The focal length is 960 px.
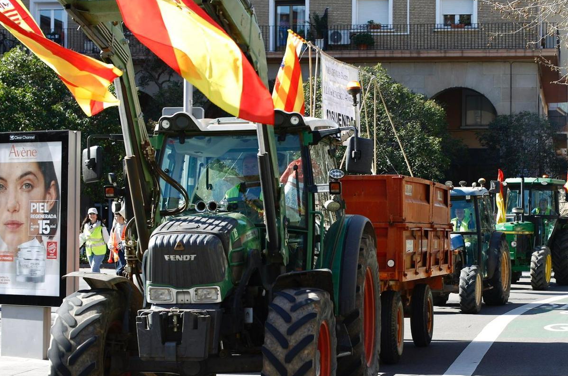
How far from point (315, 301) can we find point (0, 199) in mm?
5515

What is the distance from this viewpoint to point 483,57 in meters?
40.2

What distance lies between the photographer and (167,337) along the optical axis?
6949mm

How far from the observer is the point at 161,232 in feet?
23.4

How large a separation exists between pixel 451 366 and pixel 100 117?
24.5m

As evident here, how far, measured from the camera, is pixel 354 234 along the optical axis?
8.80 meters

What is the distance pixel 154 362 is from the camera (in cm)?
701

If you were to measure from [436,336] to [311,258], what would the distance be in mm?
6069

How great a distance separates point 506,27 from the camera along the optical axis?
128 ft

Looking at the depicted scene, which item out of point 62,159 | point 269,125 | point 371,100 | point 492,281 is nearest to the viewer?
point 269,125

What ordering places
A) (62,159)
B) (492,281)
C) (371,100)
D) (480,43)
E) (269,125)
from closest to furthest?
(269,125), (62,159), (492,281), (371,100), (480,43)

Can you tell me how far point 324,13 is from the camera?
133 feet

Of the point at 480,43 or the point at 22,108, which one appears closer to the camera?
the point at 22,108

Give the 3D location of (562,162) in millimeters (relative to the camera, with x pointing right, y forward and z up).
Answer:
(11468, 39076, 1043)

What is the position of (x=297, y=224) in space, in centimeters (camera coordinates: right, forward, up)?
(12, 832, -32)

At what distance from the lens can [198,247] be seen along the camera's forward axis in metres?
6.89

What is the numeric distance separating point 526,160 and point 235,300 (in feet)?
107

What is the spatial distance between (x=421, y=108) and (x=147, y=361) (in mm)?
29894

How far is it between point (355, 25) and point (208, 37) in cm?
3503

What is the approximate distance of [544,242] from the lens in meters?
23.7

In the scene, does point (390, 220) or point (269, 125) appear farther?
point (390, 220)

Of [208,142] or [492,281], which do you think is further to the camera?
[492,281]

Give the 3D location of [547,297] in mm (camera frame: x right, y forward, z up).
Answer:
(5773, 20684, -2403)
